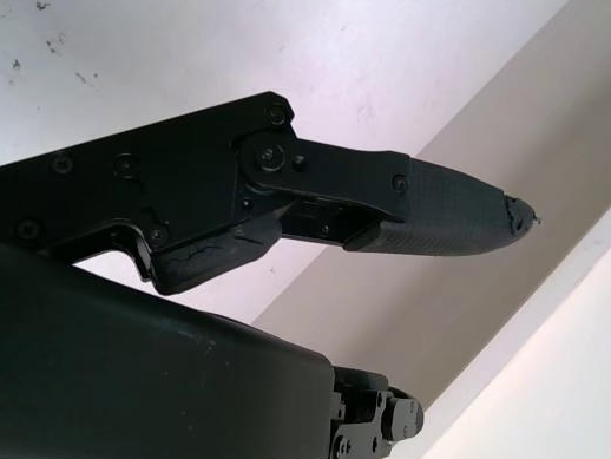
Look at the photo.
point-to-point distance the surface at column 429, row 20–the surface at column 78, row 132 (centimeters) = 39.2
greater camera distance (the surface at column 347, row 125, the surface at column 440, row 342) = surface at column 440, row 342
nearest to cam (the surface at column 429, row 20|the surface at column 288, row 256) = surface at column 429, row 20
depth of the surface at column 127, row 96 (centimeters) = 28.5
